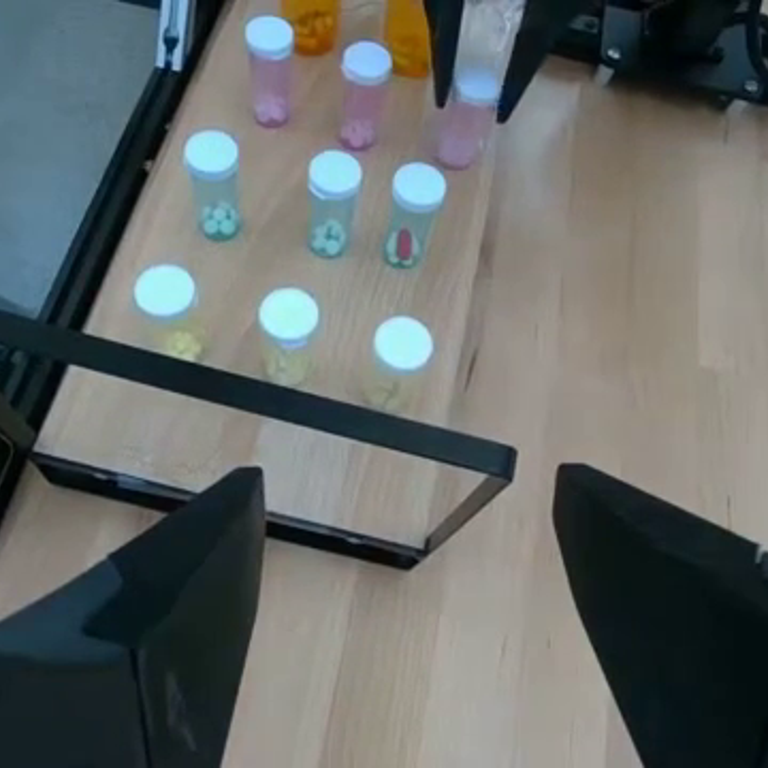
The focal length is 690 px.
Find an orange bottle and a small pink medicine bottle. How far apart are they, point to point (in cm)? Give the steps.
Orange bottle: pixel (412, 35), depth ≈ 43.5 cm
Small pink medicine bottle: pixel (365, 67), depth ≈ 37.7 cm
Difference in the image plane ≈ 5.6 cm
Depth difference = 43.5 − 37.7 = 5.8 cm
Straight-line distance = √(difference in the image plane² + depth difference²) = √(5.6² + 5.8²) = 8.1 cm
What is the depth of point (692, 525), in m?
0.083
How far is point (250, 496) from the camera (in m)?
0.093
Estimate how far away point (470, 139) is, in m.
0.411
